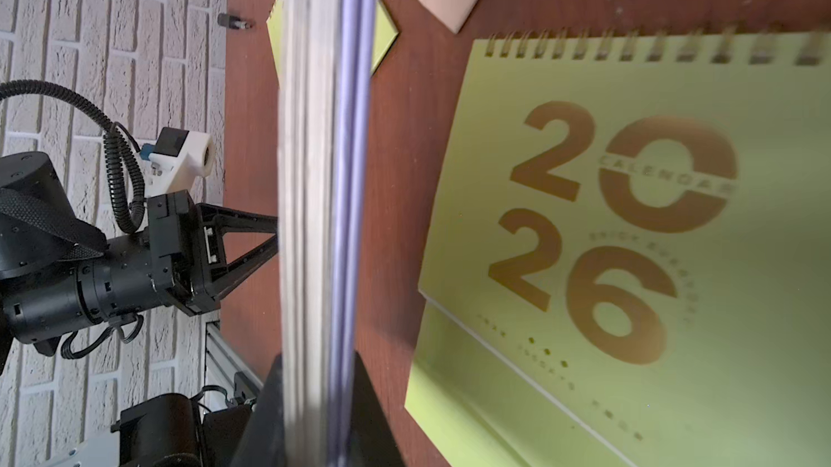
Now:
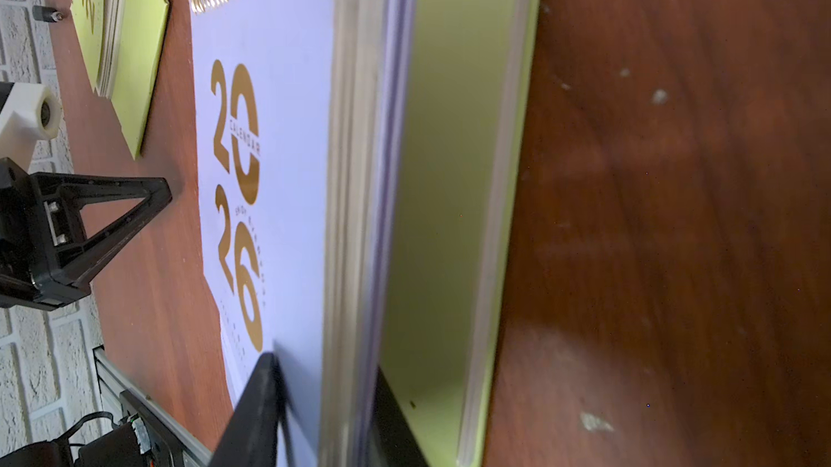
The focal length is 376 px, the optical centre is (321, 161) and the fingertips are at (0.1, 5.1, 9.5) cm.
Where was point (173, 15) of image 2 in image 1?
[399, 44]
